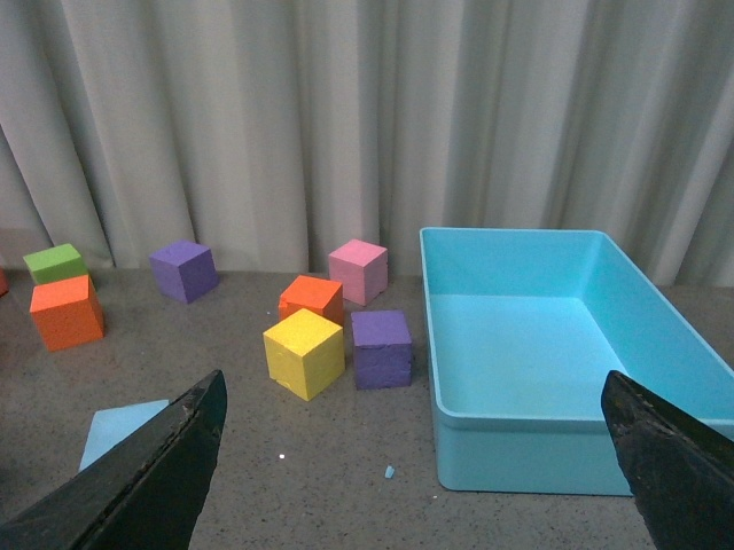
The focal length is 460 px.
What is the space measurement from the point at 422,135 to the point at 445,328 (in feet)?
0.887

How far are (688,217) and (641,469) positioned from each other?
68.4 centimetres

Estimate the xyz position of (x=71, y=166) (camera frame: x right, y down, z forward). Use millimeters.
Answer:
(-419, -162, 641)

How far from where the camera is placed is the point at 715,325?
1.961 ft

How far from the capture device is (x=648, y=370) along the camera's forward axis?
467 mm

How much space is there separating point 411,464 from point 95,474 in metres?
0.372

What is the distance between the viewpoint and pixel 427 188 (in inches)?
26.45

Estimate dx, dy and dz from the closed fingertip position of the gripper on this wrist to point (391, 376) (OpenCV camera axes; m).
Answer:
(0.017, 0.079, 0.381)

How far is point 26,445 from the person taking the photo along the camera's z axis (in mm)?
433

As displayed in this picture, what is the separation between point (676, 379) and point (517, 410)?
0.480 ft

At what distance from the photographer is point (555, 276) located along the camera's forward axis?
630mm

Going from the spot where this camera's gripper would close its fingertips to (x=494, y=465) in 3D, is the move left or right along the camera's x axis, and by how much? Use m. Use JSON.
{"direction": "right", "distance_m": 0.092}

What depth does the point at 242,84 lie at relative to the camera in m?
0.564

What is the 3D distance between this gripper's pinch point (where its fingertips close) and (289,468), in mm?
347

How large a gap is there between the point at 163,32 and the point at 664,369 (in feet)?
2.246

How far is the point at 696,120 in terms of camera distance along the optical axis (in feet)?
1.948

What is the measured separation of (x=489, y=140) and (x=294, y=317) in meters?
0.388

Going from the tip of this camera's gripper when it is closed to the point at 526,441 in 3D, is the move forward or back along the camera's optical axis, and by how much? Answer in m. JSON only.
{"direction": "forward", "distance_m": 0.237}

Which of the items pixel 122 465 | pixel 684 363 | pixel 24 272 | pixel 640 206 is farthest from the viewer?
pixel 24 272

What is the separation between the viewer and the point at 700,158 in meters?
0.596

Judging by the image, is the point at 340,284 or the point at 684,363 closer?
the point at 684,363

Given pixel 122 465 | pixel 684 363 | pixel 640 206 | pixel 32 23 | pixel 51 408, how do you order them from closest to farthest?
pixel 122 465 → pixel 684 363 → pixel 51 408 → pixel 32 23 → pixel 640 206

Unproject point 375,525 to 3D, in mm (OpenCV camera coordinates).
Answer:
(6, 194, 359)

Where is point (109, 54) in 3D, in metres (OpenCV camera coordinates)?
(-0.310, -0.272, 0.542)

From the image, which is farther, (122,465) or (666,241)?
(666,241)

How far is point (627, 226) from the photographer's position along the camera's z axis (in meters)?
0.655
